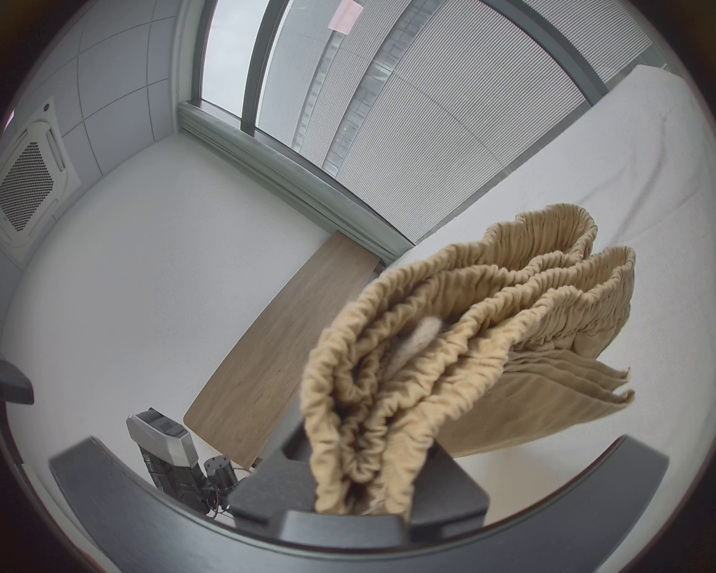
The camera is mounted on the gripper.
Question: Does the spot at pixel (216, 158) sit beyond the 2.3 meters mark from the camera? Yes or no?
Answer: no

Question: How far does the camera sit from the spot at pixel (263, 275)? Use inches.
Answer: 43.7 inches

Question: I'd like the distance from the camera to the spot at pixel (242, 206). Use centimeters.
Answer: 120.4 centimeters

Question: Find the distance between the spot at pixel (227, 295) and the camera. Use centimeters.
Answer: 97.3 centimeters

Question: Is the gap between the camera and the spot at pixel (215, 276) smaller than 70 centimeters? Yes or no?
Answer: no

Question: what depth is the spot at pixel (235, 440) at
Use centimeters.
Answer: 66.2 centimeters

